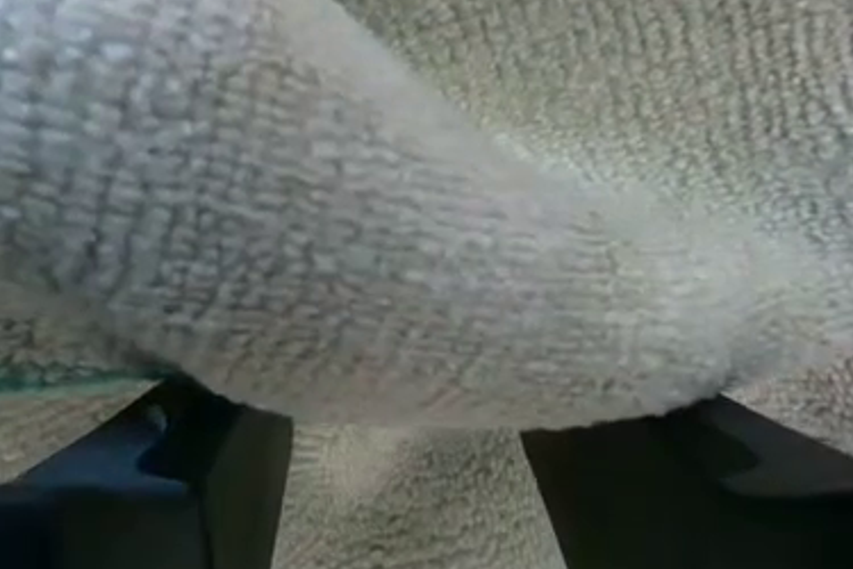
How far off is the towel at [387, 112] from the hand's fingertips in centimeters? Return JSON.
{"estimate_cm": 5.0}
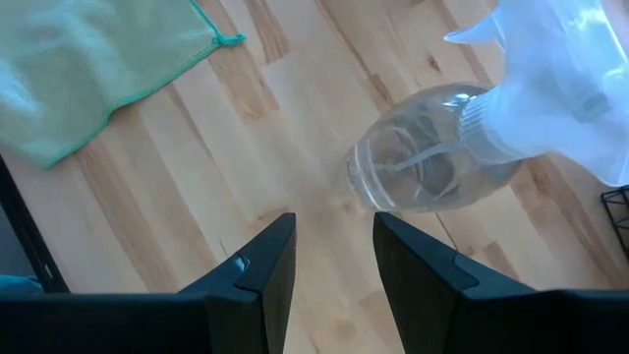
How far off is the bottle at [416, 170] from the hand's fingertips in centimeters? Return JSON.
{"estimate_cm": 8.1}
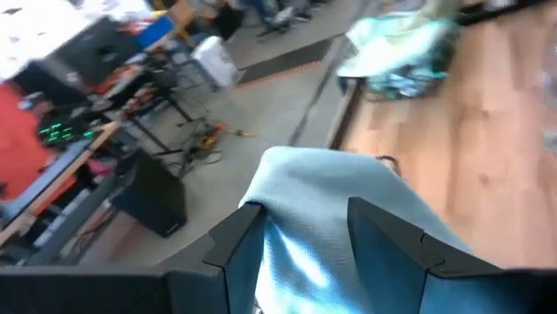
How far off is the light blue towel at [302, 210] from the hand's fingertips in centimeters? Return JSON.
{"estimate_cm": 0.6}
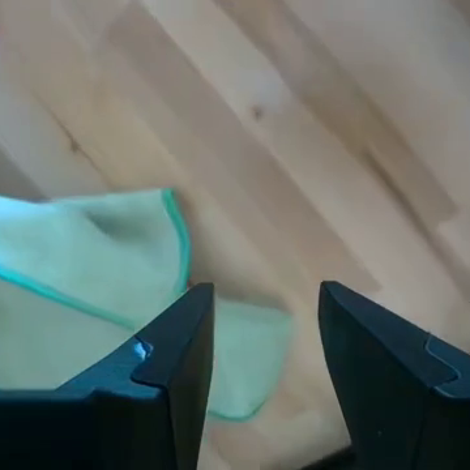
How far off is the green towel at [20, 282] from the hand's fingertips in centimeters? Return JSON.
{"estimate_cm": 18.1}
